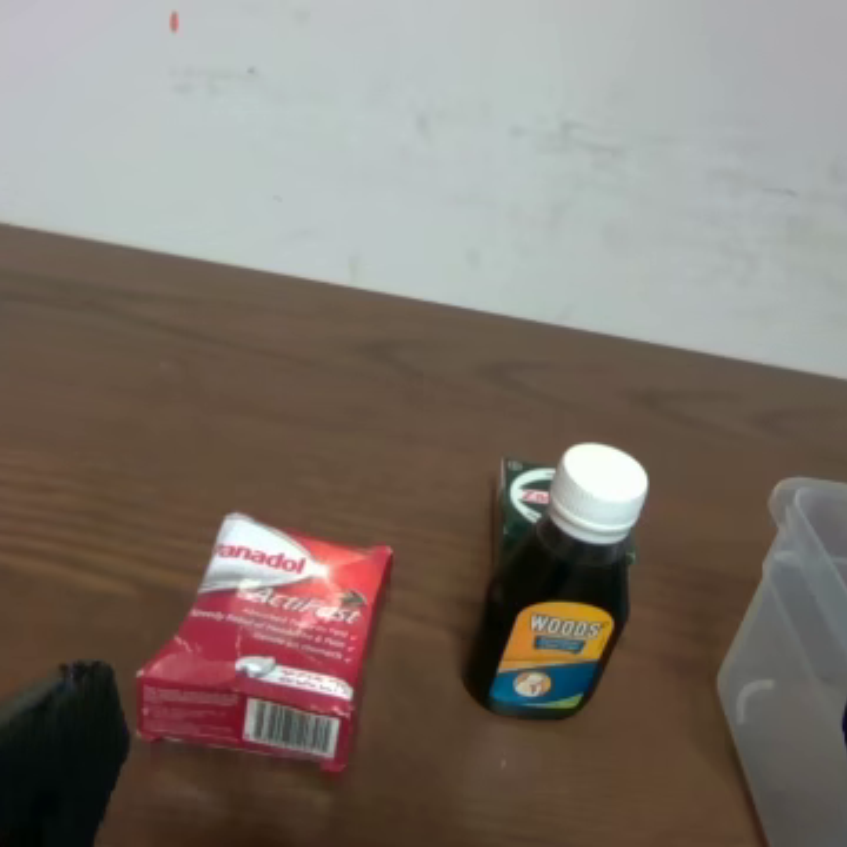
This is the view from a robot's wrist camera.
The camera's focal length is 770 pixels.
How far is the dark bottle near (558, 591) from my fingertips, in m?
About 0.168 m from the dark bottle near (558, 591).
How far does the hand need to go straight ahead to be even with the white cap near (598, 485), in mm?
141 mm more.
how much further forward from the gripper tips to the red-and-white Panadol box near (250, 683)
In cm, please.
11.3 cm forward.
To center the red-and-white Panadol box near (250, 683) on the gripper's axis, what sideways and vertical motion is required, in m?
Move the gripper 0.069 m left and 0.110 m down.
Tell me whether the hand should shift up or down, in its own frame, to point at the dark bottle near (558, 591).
For pointing at the dark bottle near (558, 591), the required vertical shift in the end effector's frame is down.
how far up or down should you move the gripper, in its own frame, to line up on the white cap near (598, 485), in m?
The TCP, moving up or down in the end effector's frame to center on the white cap near (598, 485), needs to go 0.053 m down.
